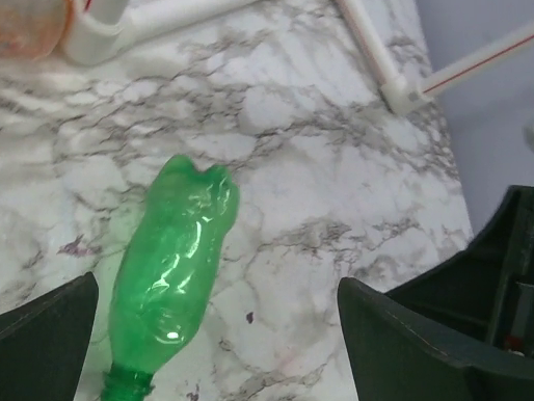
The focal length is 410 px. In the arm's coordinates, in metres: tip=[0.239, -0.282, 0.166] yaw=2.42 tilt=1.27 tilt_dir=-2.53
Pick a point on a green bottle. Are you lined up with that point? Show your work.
Green bottle: at (171, 266)
Spot straight below the gripper: (88, 321)
Gap right in the picture ≈ 0.030 m
Gap up in the picture ≈ 0.030 m
Picture right, in the arm's axes = (cos(yaw), sin(yaw)) = (cos(2.42), sin(2.42)) = (-0.751, 0.661)
Picture up, in the arm's axes = (-sin(yaw), cos(yaw)) = (-0.661, -0.751)
Move = gap right * picture right + gap up * picture up = 0.030 * (-0.751, 0.661) + 0.030 * (-0.661, -0.751) = (-0.042, -0.003) m
Goal = tip + move = (0.239, -0.282) + (-0.042, -0.003) = (0.197, -0.285) m
Length of the move = sqrt((-0.042)^2 + (-0.003)^2) = 0.042 m
Lined up (within 0.02 m)? 0.042 >= 0.02, so no
